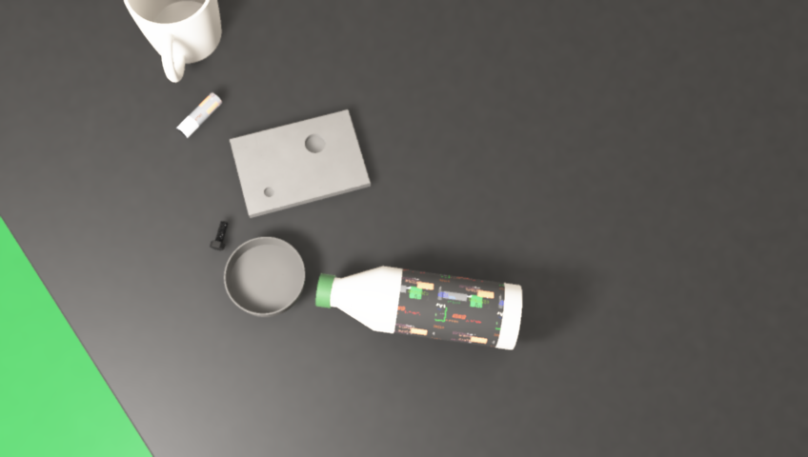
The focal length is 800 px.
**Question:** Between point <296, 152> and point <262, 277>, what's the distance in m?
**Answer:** 0.128 metres.

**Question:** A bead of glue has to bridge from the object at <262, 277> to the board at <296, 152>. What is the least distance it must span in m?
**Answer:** 0.029 metres.

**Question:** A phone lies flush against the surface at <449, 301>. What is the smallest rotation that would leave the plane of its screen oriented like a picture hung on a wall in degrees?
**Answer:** 89 degrees.

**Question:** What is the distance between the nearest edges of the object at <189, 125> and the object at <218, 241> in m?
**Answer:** 0.095 metres.

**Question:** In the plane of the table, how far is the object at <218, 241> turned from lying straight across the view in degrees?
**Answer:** 78 degrees.

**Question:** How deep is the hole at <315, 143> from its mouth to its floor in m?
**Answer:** 0.007 metres.

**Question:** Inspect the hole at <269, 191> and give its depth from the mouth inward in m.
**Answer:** 0.004 metres.

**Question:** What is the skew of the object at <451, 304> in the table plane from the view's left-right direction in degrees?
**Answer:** 8 degrees.

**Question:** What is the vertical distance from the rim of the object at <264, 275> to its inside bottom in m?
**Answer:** 0.017 metres.

